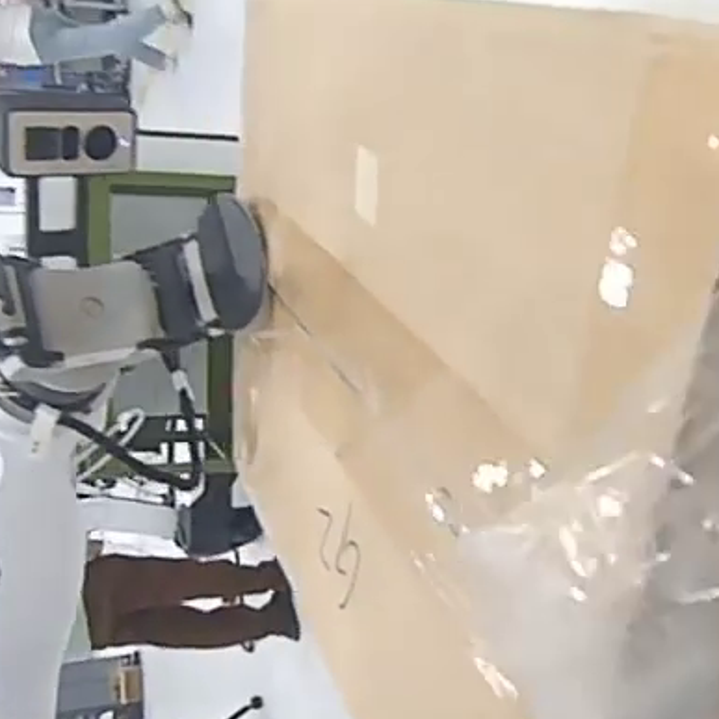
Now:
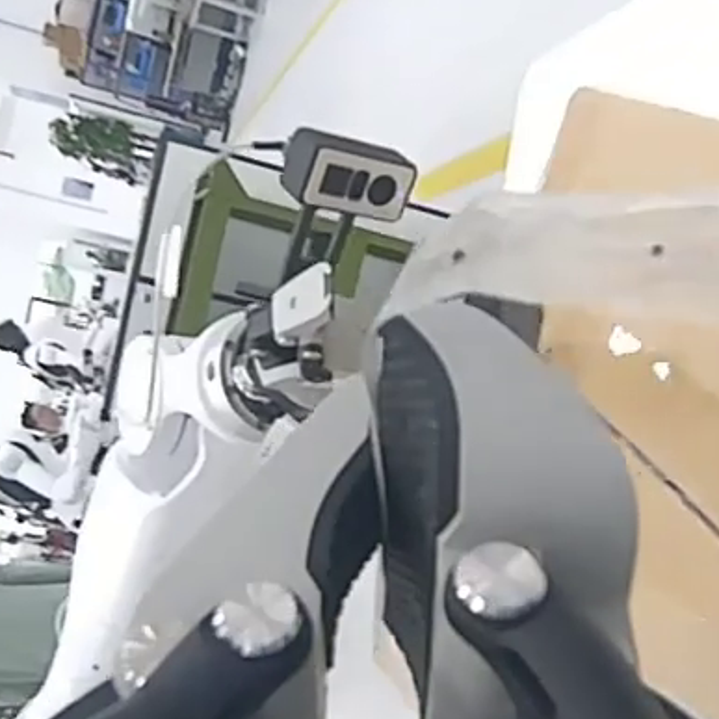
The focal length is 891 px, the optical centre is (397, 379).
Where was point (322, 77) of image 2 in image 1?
[206, 27]
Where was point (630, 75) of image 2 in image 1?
out of view
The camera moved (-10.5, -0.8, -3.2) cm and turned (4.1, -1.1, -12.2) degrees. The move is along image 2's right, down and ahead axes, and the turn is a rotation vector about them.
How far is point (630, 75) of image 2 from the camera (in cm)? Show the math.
Match in image 1: out of view, so can't triangulate
Depth by eye ≈ 67.0 cm
